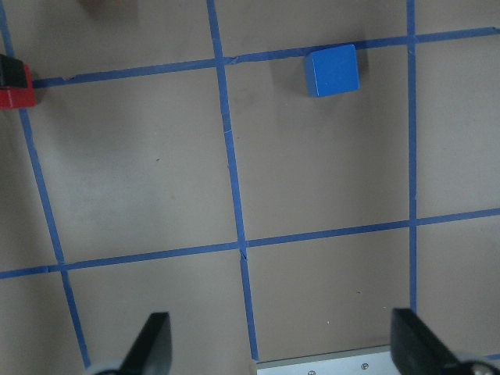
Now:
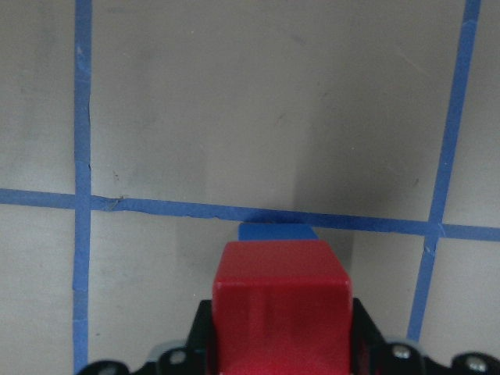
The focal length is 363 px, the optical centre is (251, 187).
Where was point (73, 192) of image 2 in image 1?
[213, 57]
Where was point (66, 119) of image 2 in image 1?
[204, 16]
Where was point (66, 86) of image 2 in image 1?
out of view
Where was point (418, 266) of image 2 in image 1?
[407, 63]
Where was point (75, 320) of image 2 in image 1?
[224, 132]
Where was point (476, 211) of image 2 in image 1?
[433, 23]
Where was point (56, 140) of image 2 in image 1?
[200, 29]
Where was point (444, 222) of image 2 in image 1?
[416, 33]
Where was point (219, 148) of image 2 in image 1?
[285, 16]
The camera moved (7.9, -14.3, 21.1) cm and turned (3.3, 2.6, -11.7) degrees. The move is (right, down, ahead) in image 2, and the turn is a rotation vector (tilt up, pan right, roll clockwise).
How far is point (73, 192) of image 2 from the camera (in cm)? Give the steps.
Match in image 1: (213, 57)
Lens distortion: small
Without the rotation = (213, 57) rotated by (-3.3, -2.6, 11.7) degrees = (222, 73)
Shift in x = 222 - 73 = 149 px
Pixels from centre = 222 - 251 = -29 px
Depth = (focal length * move right - pixels from centre * move ahead) / shift = (363 * 7.9 - (-29) * 21.1) / 149 = (2867.7 - (-611.9)) / 149 = 3479.6 / 149 = 23.4 cm
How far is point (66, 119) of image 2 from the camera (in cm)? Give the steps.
Match in image 1: (204, 16)
Lens distortion: small
Without the rotation = (204, 16) rotated by (-3.3, -2.6, 11.7) degrees = (222, 33)
Shift in x = 222 - 66 = 156 px
Pixels from centre = 222 - 251 = -29 px
Depth = (focal length * move right - pixels from centre * move ahead) / shift = (363 * 7.9 - (-29) * 21.1) / 156 = (2867.7 - (-611.9)) / 156 = 3479.6 / 156 = 22.3 cm
